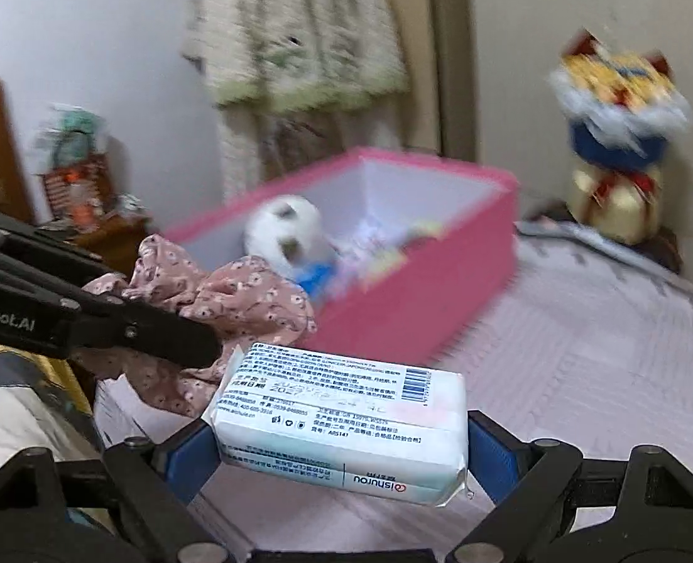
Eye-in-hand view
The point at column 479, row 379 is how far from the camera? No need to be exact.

Maybe 14 in.

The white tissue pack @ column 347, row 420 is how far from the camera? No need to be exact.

Maybe 5 in.

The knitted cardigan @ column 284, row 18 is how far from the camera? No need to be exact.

Maybe 41 in.

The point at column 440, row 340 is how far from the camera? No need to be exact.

Maybe 16 in.

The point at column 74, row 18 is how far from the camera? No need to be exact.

Maybe 47 in.

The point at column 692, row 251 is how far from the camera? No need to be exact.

Maybe 35 in.

